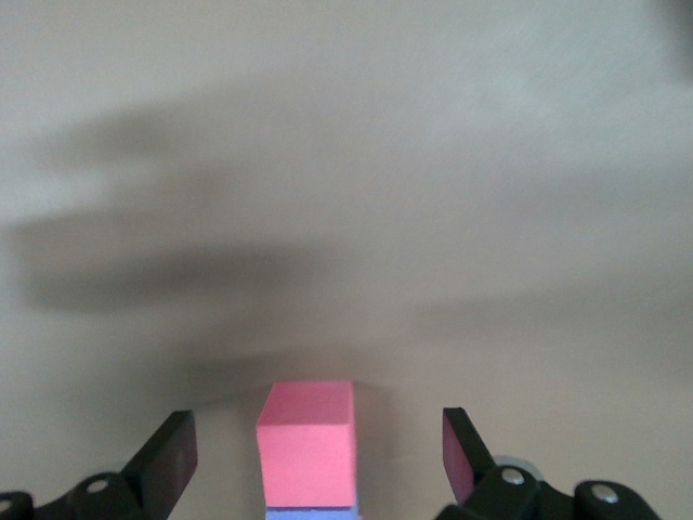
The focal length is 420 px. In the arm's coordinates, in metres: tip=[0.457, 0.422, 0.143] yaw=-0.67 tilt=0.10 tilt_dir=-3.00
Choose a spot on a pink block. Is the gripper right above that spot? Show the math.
Pink block: at (308, 443)
Spot straight below the gripper: (345, 308)
Offset right in the picture ≈ -0.018 m
Offset up in the picture ≈ -0.059 m
Picture right, in the arm's axes = (cos(yaw), sin(yaw)) = (cos(-0.67), sin(-0.67)) = (0.784, -0.621)
Picture up, in the arm's axes = (-sin(yaw), cos(yaw)) = (0.621, 0.784)
Move = offset right × picture right + offset up × picture up = -0.018 × (0.784, -0.621) + (-0.059) × (0.621, 0.784) = (-0.051, -0.035) m
Goal = tip + move = (0.457, 0.422) + (-0.051, -0.035) = (0.406, 0.387) m
Distance to move = √((-0.051)² + (-0.035)²) = 0.062 m
Lined up (within 0.02 m)? 0.062 ≥ 0.02, so no
